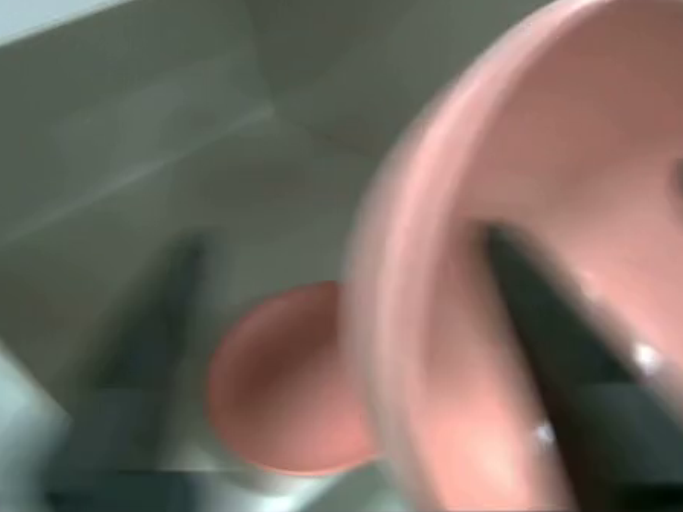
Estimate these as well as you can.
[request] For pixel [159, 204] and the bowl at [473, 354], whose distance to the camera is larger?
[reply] pixel [159, 204]
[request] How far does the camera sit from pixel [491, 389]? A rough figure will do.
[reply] 19 centimeters
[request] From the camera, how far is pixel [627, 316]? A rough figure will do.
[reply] 20 centimeters
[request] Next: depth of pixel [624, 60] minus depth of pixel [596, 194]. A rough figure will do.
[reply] -3 centimeters
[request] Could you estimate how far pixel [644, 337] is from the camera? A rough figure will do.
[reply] 19 centimeters
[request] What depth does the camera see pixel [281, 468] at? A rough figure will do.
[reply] 33 centimeters
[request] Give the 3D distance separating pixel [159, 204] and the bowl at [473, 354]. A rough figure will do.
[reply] 53 centimeters
